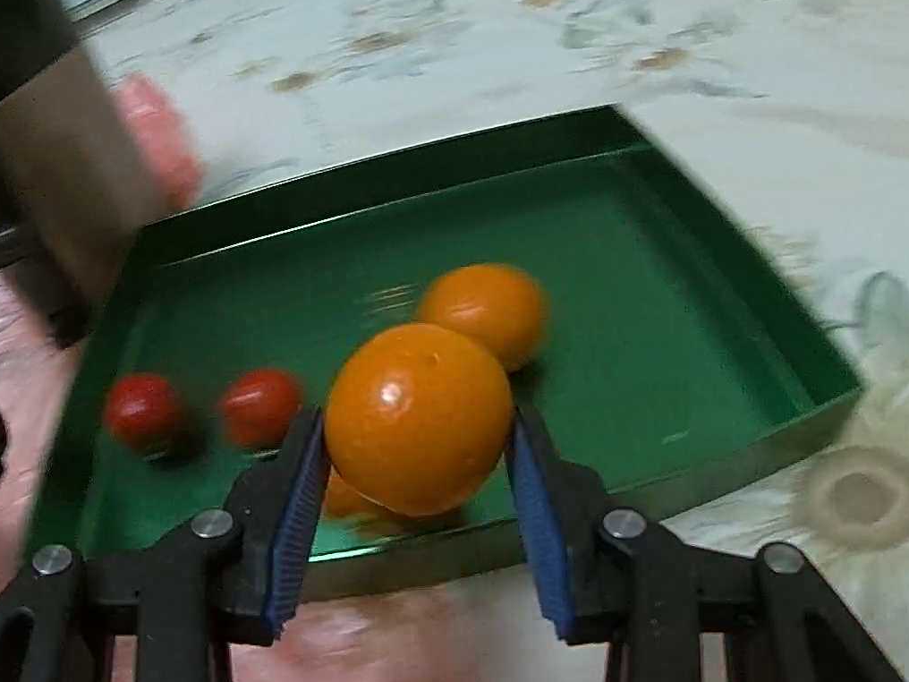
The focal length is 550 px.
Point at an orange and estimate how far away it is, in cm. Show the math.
Pixel: (420, 404)
Edges: (375, 502), (458, 335)
Size in the image = √((458 - 375)² + (502 - 335)²) = 186 px
Physical size ≈ 3.7 cm
Distance = focal length × physical size / size in the image = 550 × 3.7 / 186 = 10.9 cm
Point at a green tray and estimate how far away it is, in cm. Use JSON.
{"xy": [683, 376], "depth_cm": 19.1}
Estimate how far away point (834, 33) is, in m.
0.323
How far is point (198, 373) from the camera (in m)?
0.244
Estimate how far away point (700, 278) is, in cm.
22.5
